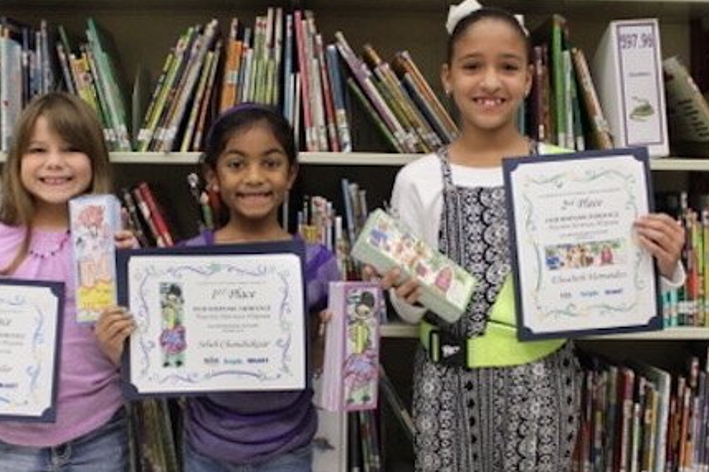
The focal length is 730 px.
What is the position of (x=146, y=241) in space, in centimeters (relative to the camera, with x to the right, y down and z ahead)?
(-54, 2, 187)

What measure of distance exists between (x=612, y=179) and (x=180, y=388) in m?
0.99

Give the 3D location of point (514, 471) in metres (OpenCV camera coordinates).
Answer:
(0.33, 0.49, 1.60)

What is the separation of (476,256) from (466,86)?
368mm

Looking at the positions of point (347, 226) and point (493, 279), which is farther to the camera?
point (347, 226)

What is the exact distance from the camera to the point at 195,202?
7.01 feet

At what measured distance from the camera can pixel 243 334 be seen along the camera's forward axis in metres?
1.52

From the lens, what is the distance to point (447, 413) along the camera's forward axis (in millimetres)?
1601

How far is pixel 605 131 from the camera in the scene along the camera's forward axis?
76.5 inches

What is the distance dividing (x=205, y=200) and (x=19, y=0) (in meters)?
0.79

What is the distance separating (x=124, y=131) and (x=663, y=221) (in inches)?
50.0

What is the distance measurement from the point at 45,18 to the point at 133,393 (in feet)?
4.03

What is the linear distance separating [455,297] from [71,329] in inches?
32.8

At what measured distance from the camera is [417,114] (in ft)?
6.26

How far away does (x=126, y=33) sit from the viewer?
2150 millimetres

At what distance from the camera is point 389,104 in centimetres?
190

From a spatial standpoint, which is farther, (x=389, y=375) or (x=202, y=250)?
(x=389, y=375)

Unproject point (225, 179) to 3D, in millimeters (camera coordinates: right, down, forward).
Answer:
(-284, -125, 1584)

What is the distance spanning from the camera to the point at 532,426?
1593 millimetres

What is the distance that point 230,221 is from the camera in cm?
169
